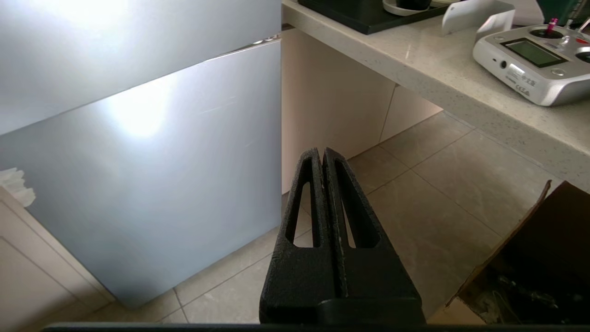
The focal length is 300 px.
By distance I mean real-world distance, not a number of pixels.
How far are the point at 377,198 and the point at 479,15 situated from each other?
2.827 ft

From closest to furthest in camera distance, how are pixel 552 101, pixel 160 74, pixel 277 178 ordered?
1. pixel 552 101
2. pixel 160 74
3. pixel 277 178

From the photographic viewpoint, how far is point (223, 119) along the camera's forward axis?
0.740 meters

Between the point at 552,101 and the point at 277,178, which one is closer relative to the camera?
the point at 552,101

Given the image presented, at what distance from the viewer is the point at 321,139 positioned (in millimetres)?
1160

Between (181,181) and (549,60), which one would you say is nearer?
(549,60)

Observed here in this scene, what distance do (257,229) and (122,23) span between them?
802mm

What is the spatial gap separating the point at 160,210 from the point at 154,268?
24.6cm

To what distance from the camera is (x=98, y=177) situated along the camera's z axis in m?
0.638

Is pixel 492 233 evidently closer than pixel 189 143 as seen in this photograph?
No

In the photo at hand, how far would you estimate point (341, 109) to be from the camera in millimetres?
1124

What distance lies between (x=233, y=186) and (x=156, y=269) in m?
0.356

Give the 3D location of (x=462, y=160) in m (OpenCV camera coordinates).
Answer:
(0.860, -0.030, 1.529)

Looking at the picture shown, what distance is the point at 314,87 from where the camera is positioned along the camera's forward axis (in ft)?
3.179

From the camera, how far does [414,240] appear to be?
3.981ft

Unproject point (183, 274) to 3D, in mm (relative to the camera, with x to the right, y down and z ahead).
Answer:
(-380, 371, 1029)

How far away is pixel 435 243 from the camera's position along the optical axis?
120.8 centimetres

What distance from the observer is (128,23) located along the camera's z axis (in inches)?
19.88

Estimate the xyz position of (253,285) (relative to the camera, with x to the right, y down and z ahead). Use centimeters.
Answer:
(-14.7, 43.2, 108.3)

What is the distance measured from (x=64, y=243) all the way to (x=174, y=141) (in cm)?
34.2

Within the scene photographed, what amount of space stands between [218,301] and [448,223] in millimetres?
978

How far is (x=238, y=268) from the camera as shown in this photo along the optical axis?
44.22 inches

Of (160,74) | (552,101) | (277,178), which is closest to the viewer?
(552,101)
